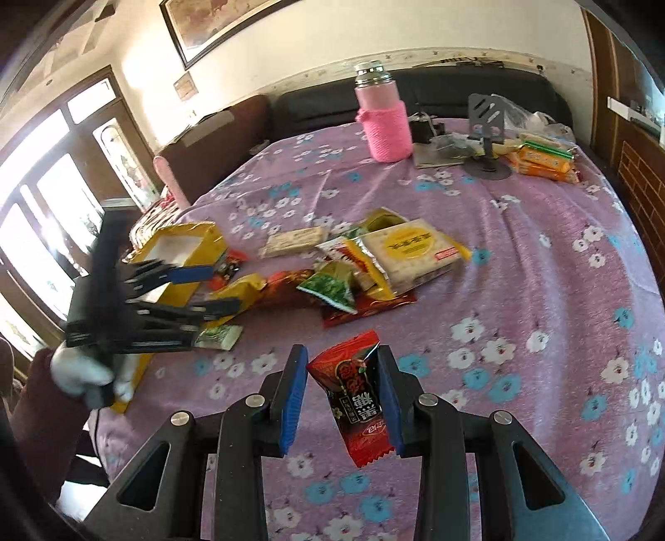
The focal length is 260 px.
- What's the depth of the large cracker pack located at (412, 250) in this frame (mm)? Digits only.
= 225
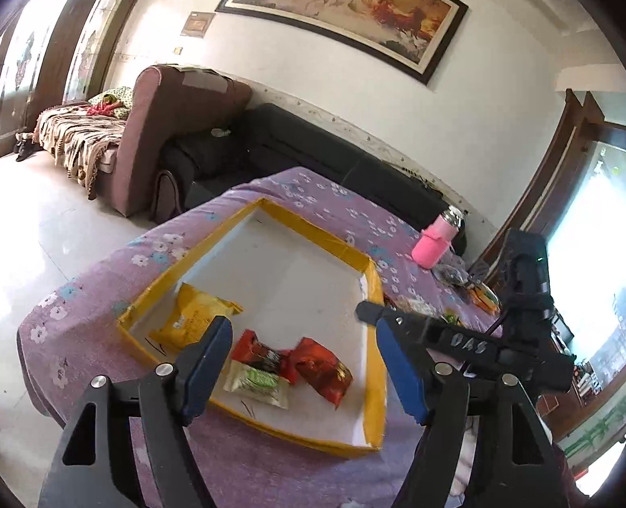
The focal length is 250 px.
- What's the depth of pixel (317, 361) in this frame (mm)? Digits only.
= 216
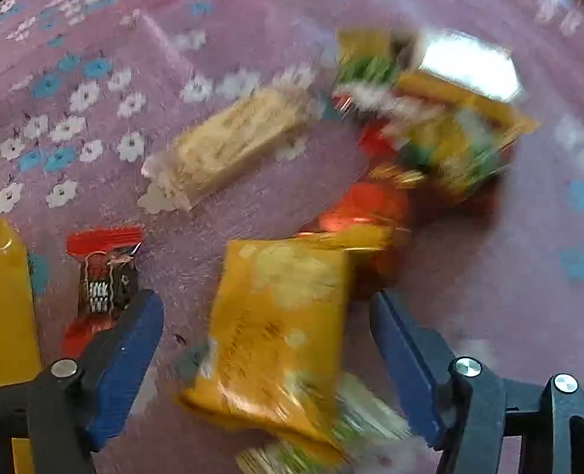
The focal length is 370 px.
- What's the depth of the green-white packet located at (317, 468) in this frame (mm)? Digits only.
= 119
